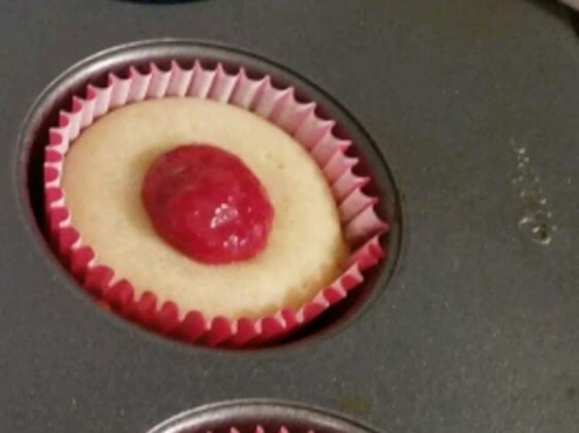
Operator: In the real world, how long is the pale yellow batter seen at 166,266? Use inches. Answer in a sentence.
Robot: Measured end to end, the pale yellow batter seen at 166,266 is approximately 2.3 inches.
Operator: Teleop here, how wide is the cupcake liner seen at 262,106 so I can set the jaws? Use inches. Answer in a sentence.
Robot: The width across the cupcake liner seen at 262,106 works out to 2.7 inches.
Operator: Tell me the width of the unbaked cupcake seen at 207,204 in the real world. Use inches. Answer in a sentence.
Robot: Side to side, the width of the unbaked cupcake seen at 207,204 is about 2.7 inches.
Operator: Camera distance of the pale yellow batter seen at 166,266? Use inches. Answer in a sentence.
Robot: Relative to the camera, the pale yellow batter seen at 166,266 sits at a depth of 15.8 inches.
Operator: Please determine how far apart the pale yellow batter seen at 166,266 and the cupcake liner seen at 262,106 are. Use inches. Answer in a sentence.
Robot: The pale yellow batter seen at 166,266 and the cupcake liner seen at 262,106 are 1.9 inches apart.
